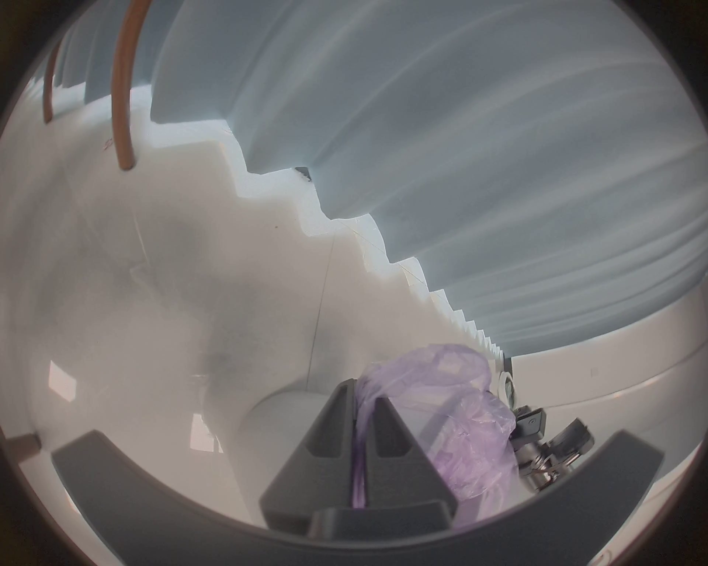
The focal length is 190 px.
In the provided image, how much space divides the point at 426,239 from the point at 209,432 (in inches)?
19.82

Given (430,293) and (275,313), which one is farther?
(430,293)

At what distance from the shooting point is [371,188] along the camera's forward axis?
0.952ft

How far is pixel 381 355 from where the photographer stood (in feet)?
1.330

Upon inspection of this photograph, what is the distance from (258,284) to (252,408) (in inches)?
6.96

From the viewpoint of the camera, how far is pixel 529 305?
62.9 cm

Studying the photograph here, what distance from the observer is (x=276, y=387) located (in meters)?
0.239

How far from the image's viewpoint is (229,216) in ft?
0.848

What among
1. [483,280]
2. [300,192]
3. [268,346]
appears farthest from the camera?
[483,280]

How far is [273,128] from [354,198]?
167 millimetres

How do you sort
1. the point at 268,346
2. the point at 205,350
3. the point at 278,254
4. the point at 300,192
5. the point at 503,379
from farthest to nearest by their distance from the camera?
the point at 503,379 > the point at 300,192 > the point at 278,254 > the point at 268,346 > the point at 205,350

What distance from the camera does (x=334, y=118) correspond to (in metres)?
0.245

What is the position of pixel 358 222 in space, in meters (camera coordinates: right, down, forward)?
(0.011, -0.161, 0.486)

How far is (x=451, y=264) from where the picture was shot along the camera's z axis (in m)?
0.530

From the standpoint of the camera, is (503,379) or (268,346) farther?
(503,379)

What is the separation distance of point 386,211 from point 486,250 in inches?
11.71

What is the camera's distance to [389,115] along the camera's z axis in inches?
8.91

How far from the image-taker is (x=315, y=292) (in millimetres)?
336

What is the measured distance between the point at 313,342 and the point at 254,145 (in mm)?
323

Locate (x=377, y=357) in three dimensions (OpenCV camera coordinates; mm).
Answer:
(51, 161, 397)

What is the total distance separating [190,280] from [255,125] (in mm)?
238

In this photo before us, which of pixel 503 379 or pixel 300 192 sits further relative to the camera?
pixel 503 379

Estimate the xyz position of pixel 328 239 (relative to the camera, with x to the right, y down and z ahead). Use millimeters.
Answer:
(-55, -93, 396)
